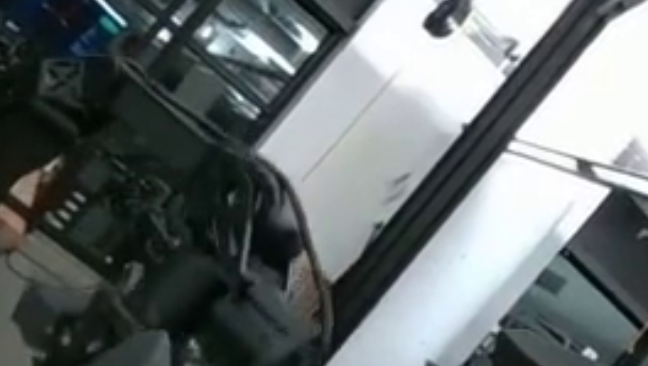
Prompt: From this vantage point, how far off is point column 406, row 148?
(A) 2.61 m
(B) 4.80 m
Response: B

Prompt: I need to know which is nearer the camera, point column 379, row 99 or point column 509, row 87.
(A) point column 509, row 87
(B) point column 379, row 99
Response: A

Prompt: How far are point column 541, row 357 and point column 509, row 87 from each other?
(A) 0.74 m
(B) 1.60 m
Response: A

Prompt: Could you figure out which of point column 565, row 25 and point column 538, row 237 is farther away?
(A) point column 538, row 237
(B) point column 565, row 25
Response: A

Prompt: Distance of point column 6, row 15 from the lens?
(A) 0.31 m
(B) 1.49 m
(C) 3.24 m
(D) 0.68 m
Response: C

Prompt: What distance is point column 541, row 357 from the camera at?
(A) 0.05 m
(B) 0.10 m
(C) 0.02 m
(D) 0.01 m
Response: B

